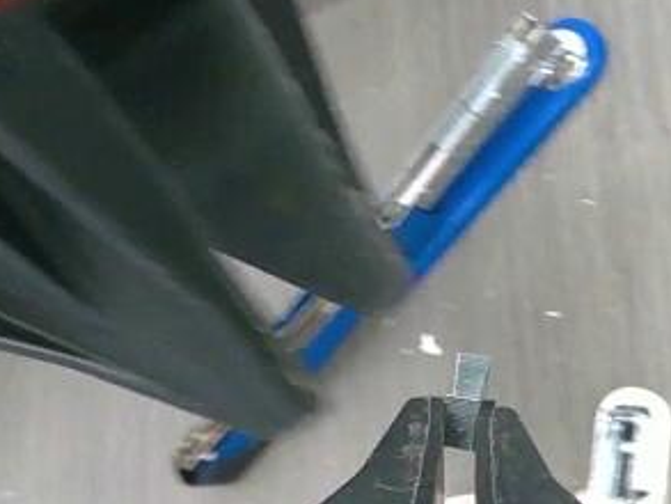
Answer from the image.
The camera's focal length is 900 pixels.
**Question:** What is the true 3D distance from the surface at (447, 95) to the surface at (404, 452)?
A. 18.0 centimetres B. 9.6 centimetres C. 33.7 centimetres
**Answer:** C.

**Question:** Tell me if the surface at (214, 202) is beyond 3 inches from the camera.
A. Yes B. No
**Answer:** A.

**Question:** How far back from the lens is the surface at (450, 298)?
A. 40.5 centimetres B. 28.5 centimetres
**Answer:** A.

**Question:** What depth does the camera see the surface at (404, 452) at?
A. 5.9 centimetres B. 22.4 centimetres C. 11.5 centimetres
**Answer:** C.

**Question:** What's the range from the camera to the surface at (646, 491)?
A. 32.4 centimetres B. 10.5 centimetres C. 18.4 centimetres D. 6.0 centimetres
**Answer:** A.

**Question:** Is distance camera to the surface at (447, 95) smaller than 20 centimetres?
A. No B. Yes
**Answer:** A.

